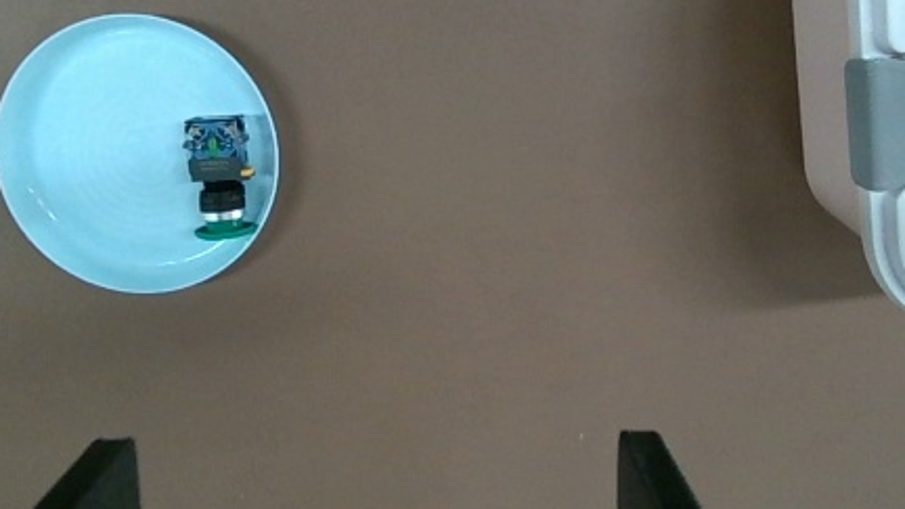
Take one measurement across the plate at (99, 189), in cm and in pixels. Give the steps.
True size ~ 18.3 cm
Opposite edges: (136, 15), (136, 292)
Size in pixels = 292 - 15 = 277 px
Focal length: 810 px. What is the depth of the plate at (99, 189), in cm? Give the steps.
Distance from the camera = focal length * true size / size in pixels = 810 * 18.3 / 277 = 53.5 cm
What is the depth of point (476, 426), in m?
0.57
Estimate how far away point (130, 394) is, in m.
0.57
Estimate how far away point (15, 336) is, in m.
0.56
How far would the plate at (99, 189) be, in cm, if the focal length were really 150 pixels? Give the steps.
Distance from the camera = focal length * true size / size in pixels = 150 * 18.3 / 277 = 9.9 cm
